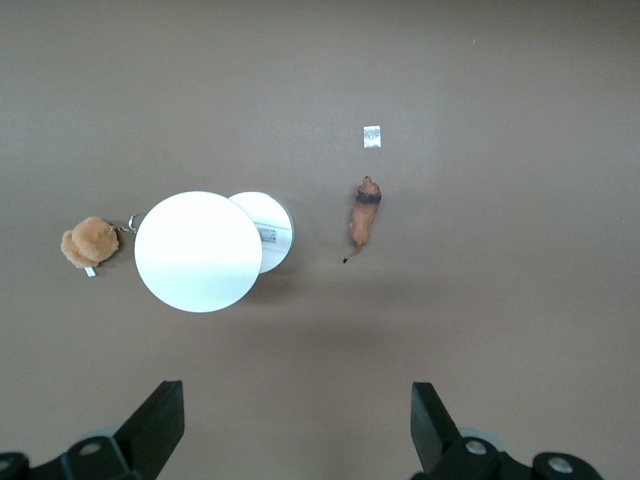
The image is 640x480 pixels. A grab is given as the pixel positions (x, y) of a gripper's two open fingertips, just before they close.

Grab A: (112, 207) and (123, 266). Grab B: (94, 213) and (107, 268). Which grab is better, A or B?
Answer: B

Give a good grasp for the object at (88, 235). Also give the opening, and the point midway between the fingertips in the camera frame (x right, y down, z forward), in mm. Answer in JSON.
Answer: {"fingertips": [[87, 212], [103, 271]], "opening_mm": 89, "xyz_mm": [-339, -3, 573]}

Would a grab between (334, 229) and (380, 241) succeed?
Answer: Yes

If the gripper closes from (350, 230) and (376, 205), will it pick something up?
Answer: No

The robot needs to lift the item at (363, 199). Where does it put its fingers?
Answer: [[345, 208], [382, 215]]

